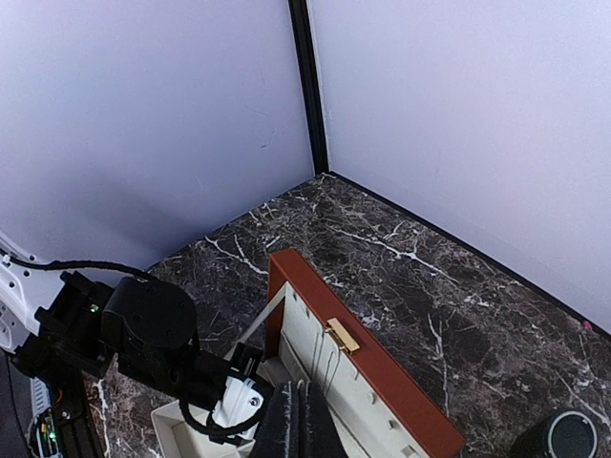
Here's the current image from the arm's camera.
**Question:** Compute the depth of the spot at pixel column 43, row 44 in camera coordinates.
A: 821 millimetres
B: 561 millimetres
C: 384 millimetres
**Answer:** C

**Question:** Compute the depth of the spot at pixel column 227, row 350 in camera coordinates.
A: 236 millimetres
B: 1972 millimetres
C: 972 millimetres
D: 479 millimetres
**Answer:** D

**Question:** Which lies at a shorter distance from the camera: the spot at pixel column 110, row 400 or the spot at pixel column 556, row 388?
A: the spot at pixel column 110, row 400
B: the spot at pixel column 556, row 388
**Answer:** B

